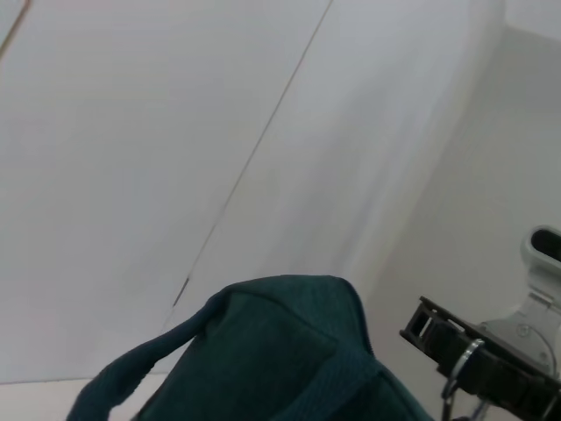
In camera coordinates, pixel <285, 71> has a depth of 26.7 inches.
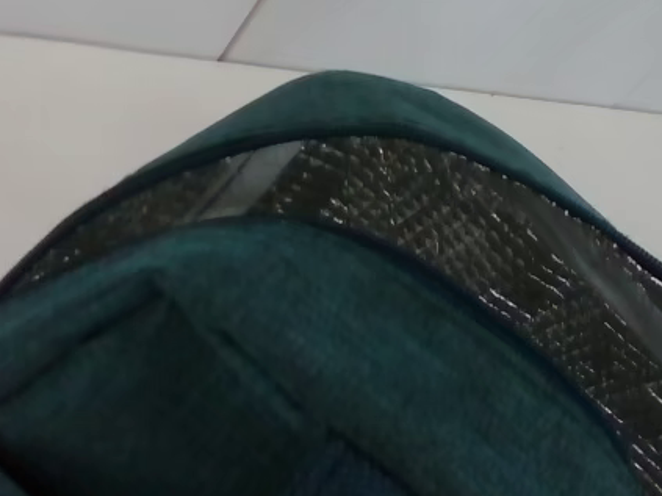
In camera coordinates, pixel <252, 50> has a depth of 20.3 inches.
